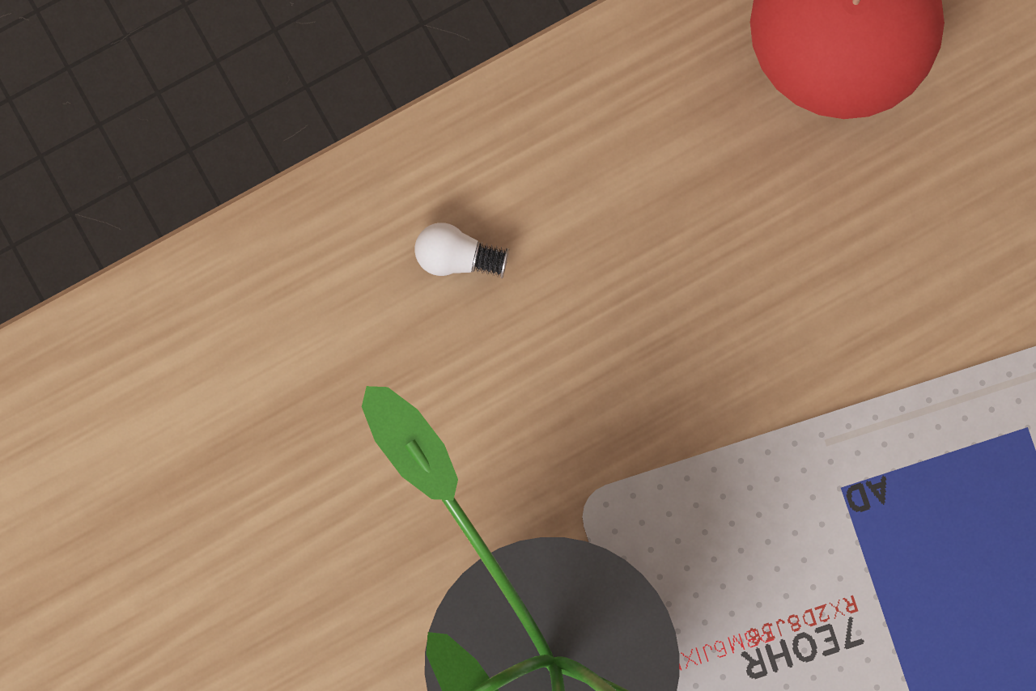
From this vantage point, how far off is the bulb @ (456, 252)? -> 1.25 metres
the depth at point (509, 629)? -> 1.17 metres
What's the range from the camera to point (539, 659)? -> 1.07 metres
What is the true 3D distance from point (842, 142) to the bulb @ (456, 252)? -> 0.15 metres
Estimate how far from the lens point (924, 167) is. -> 1.28 metres
